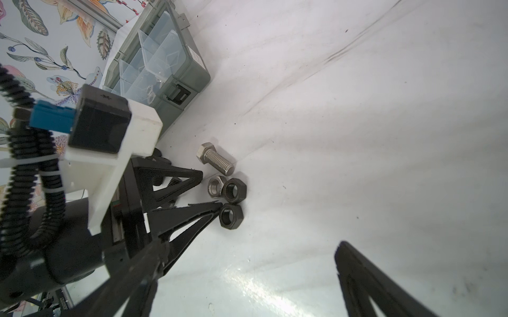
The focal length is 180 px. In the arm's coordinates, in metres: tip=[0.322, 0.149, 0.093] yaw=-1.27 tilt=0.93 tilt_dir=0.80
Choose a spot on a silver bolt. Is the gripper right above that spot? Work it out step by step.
Silver bolt: at (207, 154)
Going straight down, the gripper lands at: (294, 233)
Offset right in the picture: about -0.096 m
Offset up in the picture: about 0.081 m
Picture right, in the arm's axes = (cos(yaw), sin(yaw)) = (cos(-1.27), sin(-1.27)) = (0.296, -0.955)
Picture up, in the arm's axes = (-sin(yaw), cos(yaw)) = (0.955, 0.296)
Move = offset right * picture right + offset up * picture up = -0.096 * (0.296, -0.955) + 0.081 * (0.955, 0.296) = (0.049, 0.116) m
New position = tip + move = (0.322, 0.149) + (0.049, 0.116) = (0.371, 0.265) m
Distance to move = sqrt(0.049^2 + 0.116^2) = 0.126 m
Lined up (within 0.02 m)? 0.126 >= 0.02, so no
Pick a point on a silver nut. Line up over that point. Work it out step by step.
Silver nut: at (217, 181)
Going straight down, the gripper lands at: (294, 233)
Offset right in the picture: about -0.087 m
Offset up in the picture: about 0.051 m
Picture right, in the arm's axes = (cos(yaw), sin(yaw)) = (cos(-1.27), sin(-1.27)) = (0.296, -0.955)
Picture up, in the arm's axes = (-sin(yaw), cos(yaw)) = (0.955, 0.296)
Move = offset right * picture right + offset up * picture up = -0.087 * (0.296, -0.955) + 0.051 * (0.955, 0.296) = (0.023, 0.098) m
New position = tip + move = (0.322, 0.149) + (0.023, 0.098) = (0.345, 0.247) m
Distance to move = sqrt(0.023^2 + 0.098^2) = 0.101 m
Already lined up (within 0.02 m)? 0.101 >= 0.02, so no
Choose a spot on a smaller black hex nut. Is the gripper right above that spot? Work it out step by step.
Smaller black hex nut: at (231, 214)
Going straight down, the gripper lands at: (294, 233)
Offset right in the picture: about -0.068 m
Offset up in the picture: about 0.016 m
Picture right, in the arm's axes = (cos(yaw), sin(yaw)) = (cos(-1.27), sin(-1.27)) = (0.296, -0.955)
Picture up, in the arm's axes = (-sin(yaw), cos(yaw)) = (0.955, 0.296)
Move = offset right * picture right + offset up * picture up = -0.068 * (0.296, -0.955) + 0.016 * (0.955, 0.296) = (-0.005, 0.070) m
New position = tip + move = (0.322, 0.149) + (-0.005, 0.070) = (0.317, 0.219) m
Distance to move = sqrt((-0.005)^2 + 0.070^2) = 0.070 m
Lined up (within 0.02 m)? 0.070 >= 0.02, so no
